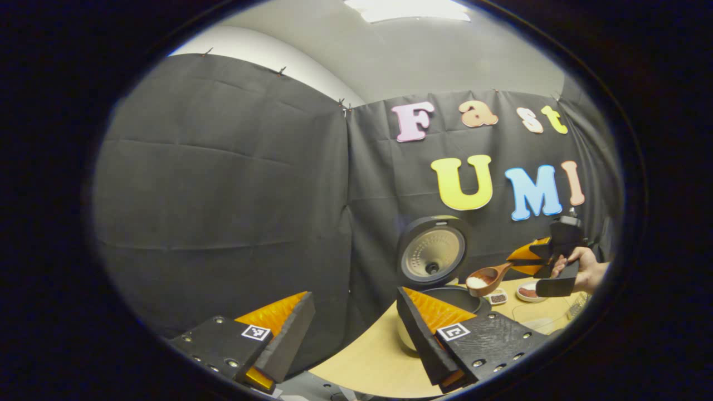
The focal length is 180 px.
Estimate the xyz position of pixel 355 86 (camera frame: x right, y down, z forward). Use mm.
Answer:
(-31, -2330, 2518)

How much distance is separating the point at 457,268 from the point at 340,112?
55.72 inches

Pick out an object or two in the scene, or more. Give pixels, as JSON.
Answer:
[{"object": "table", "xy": [378, 356]}, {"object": "rice cooker", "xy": [445, 295]}, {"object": "wooden spoon", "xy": [489, 278]}]

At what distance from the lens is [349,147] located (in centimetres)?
121.5

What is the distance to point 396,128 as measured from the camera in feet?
3.564

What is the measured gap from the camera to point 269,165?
0.727 m

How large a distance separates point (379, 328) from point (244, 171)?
0.842 m

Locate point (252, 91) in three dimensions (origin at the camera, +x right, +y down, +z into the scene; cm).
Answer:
(-54.2, -65.2, 63.1)

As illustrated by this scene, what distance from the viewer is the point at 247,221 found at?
60.6 cm

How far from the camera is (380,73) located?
6.865 feet

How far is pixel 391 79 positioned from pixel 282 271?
318.8 centimetres

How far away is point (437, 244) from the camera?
49.1 centimetres

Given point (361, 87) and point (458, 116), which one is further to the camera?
point (361, 87)

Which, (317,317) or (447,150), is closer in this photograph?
(317,317)

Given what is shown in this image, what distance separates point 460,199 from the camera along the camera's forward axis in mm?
830

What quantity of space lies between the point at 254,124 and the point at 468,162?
1.133m

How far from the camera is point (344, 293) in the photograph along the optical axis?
0.968m
